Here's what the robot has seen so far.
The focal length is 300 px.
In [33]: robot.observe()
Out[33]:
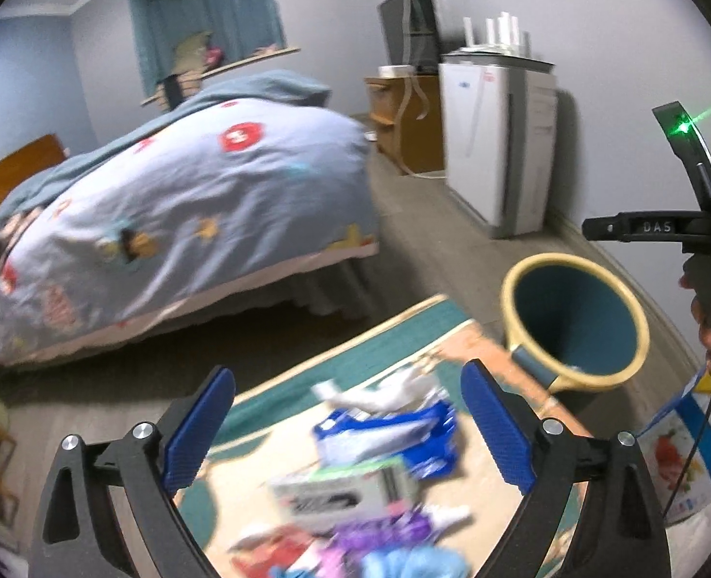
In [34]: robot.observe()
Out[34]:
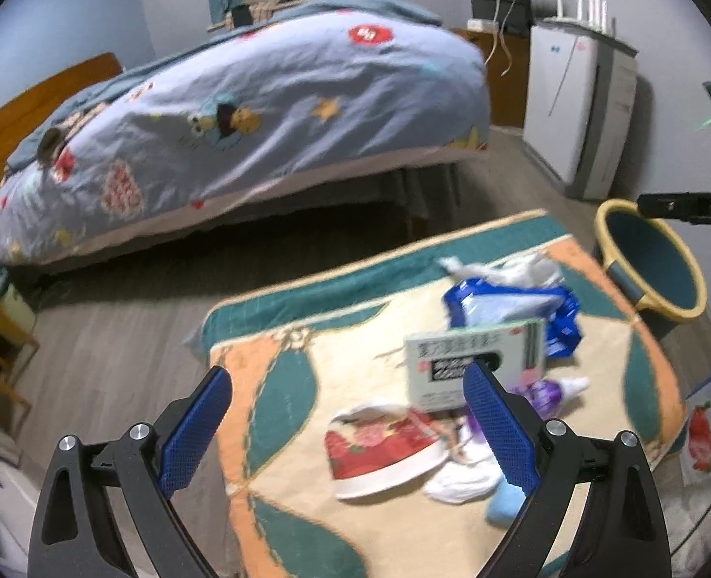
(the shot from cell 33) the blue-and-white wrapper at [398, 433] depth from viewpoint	26.3 cm
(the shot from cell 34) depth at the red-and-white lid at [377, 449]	21.5 cm
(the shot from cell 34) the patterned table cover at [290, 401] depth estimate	27.2 cm
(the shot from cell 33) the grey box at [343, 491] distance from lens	22.5 cm
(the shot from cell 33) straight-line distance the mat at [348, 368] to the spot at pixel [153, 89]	324.0 cm
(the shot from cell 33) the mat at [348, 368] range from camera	37.9 cm
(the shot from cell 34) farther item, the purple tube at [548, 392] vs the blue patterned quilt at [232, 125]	the blue patterned quilt
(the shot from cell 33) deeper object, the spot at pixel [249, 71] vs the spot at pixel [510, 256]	the spot at pixel [249, 71]
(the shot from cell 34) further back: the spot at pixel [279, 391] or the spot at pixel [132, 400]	the spot at pixel [132, 400]
